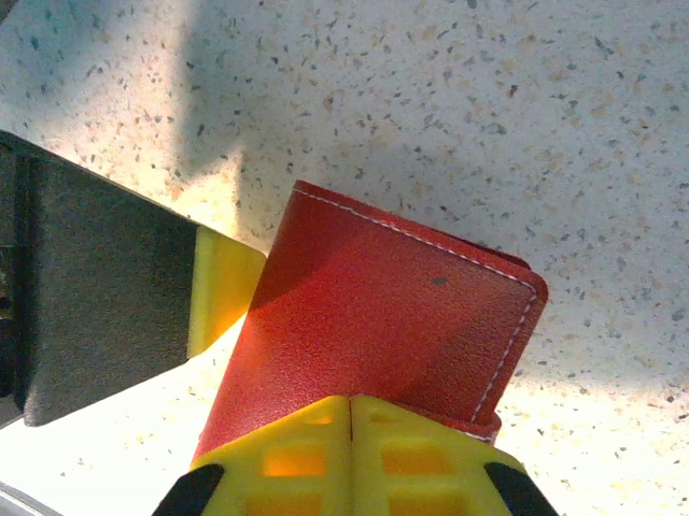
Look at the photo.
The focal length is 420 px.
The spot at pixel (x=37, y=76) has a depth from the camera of 16 centimeters.
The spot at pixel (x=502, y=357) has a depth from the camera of 10 centimeters.
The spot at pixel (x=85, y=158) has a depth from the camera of 16 centimeters.
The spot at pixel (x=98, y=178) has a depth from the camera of 9 centimeters.
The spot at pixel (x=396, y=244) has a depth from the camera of 11 centimeters.
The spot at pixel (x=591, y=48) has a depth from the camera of 12 centimeters.
